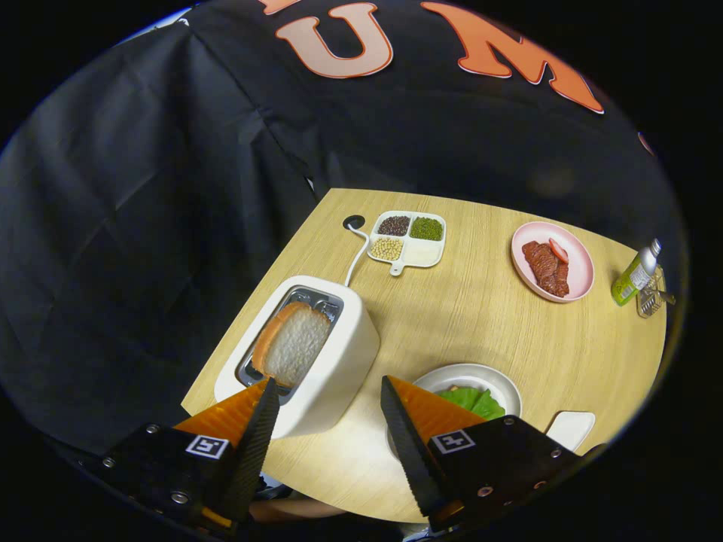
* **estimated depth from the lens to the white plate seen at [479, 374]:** 31 cm.
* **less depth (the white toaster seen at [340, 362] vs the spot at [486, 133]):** The white toaster seen at [340, 362].
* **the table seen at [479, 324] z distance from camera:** 38 cm.
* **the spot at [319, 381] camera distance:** 21 cm.
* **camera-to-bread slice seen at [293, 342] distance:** 21 cm.
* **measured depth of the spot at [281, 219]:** 97 cm.
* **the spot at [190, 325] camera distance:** 72 cm.
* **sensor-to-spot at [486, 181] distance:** 59 cm.
